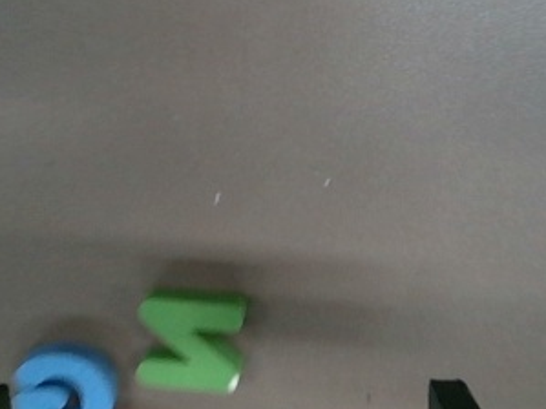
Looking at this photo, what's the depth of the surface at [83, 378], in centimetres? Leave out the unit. 22.5
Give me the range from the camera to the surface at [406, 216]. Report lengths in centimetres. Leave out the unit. 21.4
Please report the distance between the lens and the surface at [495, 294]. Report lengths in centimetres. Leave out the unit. 22.1
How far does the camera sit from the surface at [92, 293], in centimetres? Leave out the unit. 22.5
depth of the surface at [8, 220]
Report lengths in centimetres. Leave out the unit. 21.8
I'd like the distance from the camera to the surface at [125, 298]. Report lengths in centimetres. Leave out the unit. 22.5
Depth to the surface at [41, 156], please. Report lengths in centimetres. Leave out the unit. 21.1
